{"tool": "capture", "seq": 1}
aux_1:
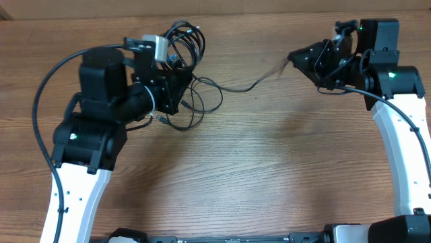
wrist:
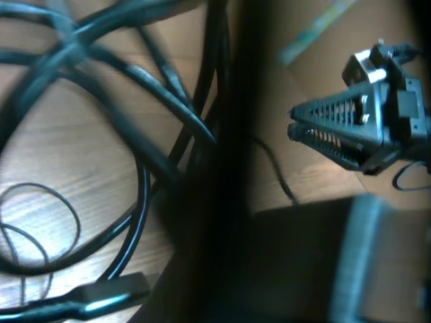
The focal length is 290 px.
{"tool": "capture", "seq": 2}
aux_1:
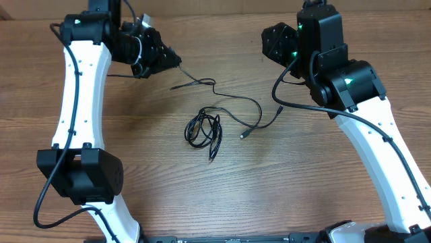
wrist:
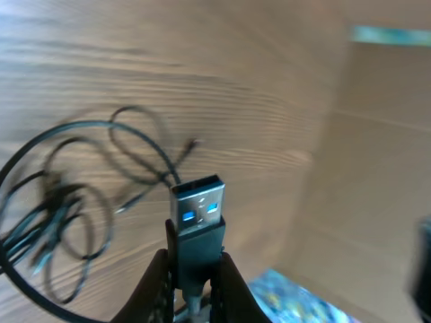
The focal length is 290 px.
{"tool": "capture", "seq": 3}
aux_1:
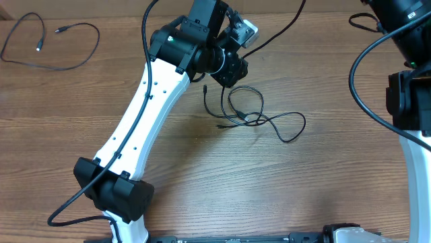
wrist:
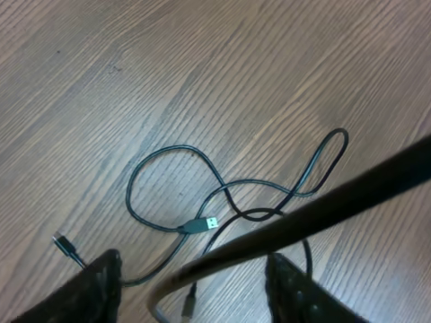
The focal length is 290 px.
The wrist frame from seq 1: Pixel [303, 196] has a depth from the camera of 73.5 cm.
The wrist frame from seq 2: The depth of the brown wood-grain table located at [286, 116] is 71.6 cm.
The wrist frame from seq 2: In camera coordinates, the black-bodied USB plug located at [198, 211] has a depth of 8.1 cm.
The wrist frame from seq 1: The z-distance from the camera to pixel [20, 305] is 32.8 cm.
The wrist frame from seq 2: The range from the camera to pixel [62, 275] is 36.0 cm.
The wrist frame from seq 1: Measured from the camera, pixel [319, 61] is 95.7 cm away.
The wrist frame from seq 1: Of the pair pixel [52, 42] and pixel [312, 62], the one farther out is pixel [312, 62].
